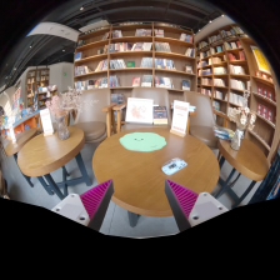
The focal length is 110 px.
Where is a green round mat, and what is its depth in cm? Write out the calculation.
Location: (143, 142)
Endpoints: (120, 142), (165, 142)
Apparent span = 165 - 120 = 45 px
True span ~ 24.9 cm
Depth = focal length * true span / apparent span = 110 * 24.9 / 45 = 60.9 cm
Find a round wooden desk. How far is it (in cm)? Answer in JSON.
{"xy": [125, 175], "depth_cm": 37.2}
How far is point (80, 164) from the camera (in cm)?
77.4
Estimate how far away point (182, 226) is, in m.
0.068
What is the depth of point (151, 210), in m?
0.253
